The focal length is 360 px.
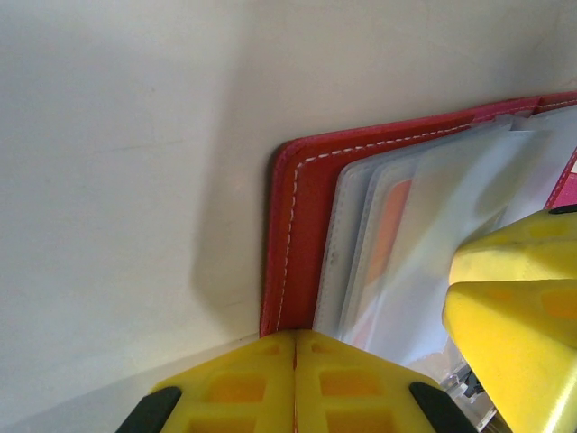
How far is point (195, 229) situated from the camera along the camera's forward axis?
0.199 ft

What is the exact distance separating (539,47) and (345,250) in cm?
8.6

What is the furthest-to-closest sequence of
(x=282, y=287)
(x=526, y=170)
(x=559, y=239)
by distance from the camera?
(x=526, y=170), (x=559, y=239), (x=282, y=287)

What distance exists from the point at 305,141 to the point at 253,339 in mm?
51

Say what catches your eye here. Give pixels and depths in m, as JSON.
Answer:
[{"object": "orange card", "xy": [389, 234], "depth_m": 0.086}]

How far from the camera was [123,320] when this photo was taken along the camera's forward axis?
2.39 inches

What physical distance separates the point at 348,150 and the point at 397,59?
20 millimetres

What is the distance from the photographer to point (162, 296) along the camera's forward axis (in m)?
0.06

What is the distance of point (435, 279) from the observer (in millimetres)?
119

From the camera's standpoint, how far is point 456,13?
74mm

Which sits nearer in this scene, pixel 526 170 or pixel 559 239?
pixel 559 239

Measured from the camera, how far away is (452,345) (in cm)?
22.7

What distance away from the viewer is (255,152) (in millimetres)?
60

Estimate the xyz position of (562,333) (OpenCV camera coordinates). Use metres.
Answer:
(0.057, 0.025, 0.073)

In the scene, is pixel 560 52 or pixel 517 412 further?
pixel 560 52

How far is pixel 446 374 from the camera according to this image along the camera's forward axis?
0.27m

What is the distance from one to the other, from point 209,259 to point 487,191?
9.2 centimetres

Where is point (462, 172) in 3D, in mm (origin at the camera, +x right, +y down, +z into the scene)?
(47, -12, 96)
